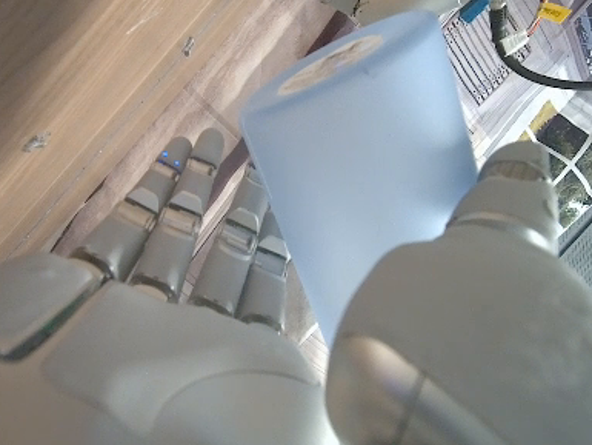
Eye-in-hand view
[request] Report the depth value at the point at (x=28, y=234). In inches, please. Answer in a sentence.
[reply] The camera sees the point at (x=28, y=234) at a depth of 15.1 in.
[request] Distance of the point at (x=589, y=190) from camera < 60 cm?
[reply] nope
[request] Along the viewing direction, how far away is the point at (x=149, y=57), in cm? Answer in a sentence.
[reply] The estimated depth of the point at (x=149, y=57) from the camera is 28.7 cm.
